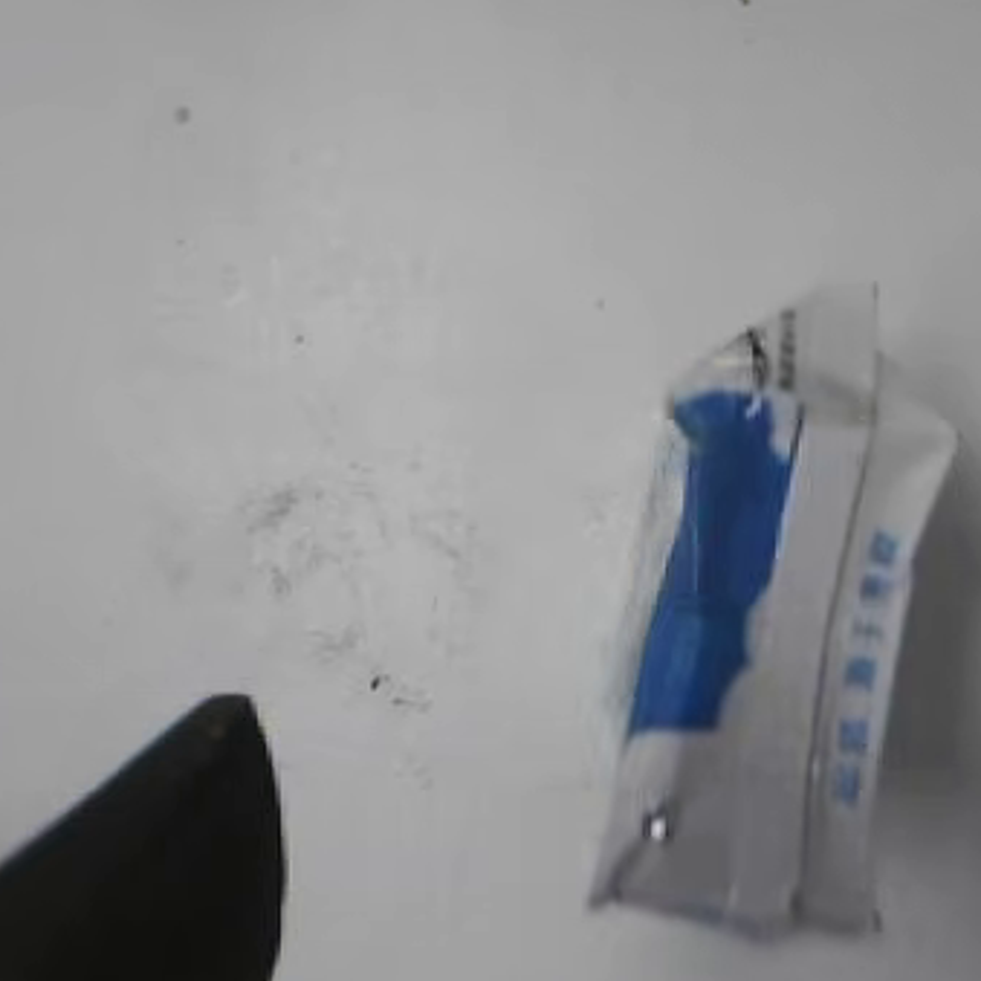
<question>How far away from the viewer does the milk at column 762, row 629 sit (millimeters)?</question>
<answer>166 mm</answer>
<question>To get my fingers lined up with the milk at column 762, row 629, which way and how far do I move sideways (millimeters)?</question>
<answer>right: 12 mm</answer>
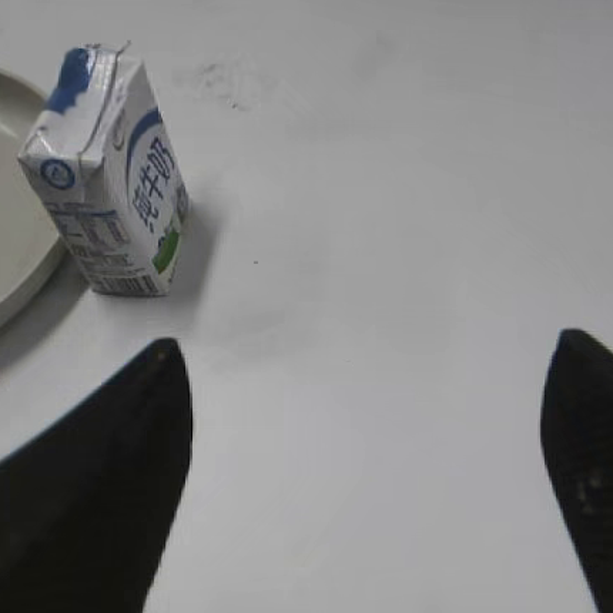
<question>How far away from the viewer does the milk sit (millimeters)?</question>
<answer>258 mm</answer>
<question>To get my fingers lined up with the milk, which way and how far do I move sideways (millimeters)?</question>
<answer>left: 94 mm</answer>
